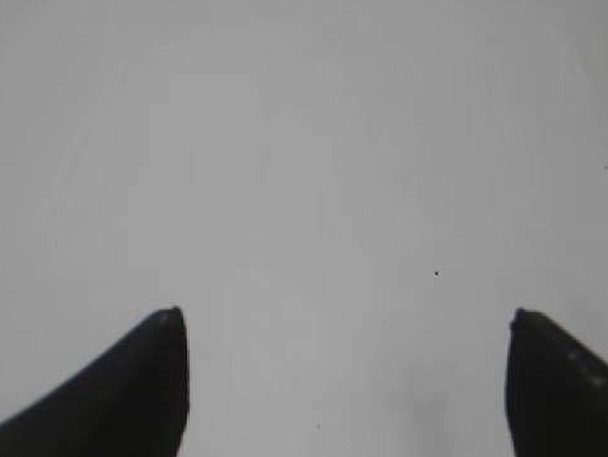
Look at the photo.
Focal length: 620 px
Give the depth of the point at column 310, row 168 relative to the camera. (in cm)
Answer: 41.6 centimeters
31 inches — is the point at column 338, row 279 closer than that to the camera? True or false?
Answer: true
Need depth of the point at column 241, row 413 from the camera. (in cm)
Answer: 33.9 centimeters
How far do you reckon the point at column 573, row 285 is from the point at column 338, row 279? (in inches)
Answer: 5.5 inches
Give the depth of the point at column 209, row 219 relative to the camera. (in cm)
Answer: 39.9 centimeters
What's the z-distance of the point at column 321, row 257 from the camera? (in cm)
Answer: 38.3 centimeters
